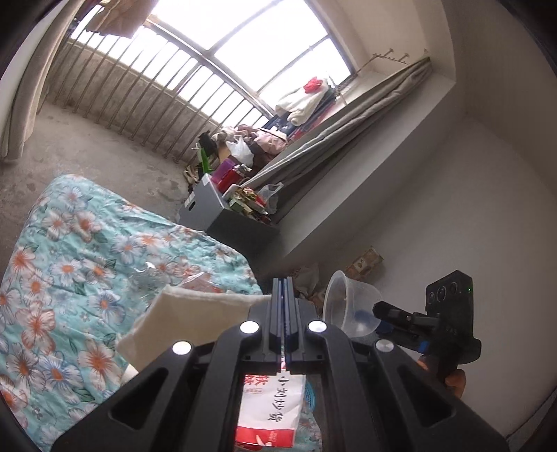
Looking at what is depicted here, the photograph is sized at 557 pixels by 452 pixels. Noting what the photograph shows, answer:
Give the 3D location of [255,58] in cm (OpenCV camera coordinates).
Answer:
(-23.9, -179.8, 163.0)

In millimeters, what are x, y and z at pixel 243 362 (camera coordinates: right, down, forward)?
(-12, 45, 65)

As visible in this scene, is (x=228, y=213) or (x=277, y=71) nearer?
(x=228, y=213)

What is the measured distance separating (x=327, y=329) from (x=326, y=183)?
1.563 meters

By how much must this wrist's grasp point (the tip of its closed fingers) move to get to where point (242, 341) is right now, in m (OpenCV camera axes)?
(-0.013, 0.004, -0.062)

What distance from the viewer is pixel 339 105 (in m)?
1.753

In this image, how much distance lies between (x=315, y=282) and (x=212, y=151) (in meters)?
1.391

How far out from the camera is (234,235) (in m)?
1.279

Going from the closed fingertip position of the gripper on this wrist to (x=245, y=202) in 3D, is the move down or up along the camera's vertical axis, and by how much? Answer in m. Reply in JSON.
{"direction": "up", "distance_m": 0.226}

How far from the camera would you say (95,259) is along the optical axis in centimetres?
26.7

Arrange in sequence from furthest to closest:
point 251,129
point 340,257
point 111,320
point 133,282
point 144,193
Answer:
1. point 340,257
2. point 251,129
3. point 144,193
4. point 133,282
5. point 111,320

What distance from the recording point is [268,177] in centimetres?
147.6

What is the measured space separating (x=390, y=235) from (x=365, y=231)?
0.235 m

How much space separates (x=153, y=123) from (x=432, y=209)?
271.7 centimetres

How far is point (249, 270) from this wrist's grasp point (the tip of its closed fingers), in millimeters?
516

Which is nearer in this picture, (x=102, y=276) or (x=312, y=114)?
(x=102, y=276)

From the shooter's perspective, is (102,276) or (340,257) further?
(340,257)

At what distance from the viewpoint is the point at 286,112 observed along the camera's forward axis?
1916 millimetres

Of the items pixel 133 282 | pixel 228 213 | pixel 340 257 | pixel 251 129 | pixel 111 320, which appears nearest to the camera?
pixel 111 320

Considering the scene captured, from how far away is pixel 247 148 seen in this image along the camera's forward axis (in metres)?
1.533

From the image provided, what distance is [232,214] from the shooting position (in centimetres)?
114.2

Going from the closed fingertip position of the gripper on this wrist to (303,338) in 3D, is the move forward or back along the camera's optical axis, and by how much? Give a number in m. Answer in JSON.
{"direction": "back", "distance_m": 0.056}

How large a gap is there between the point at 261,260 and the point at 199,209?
68.0 cm

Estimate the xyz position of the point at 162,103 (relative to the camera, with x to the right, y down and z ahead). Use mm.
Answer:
(-1093, -1226, 1517)

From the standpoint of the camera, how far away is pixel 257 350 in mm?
70

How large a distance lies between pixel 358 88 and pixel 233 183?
2.339 metres

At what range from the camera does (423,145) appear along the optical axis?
4.602ft
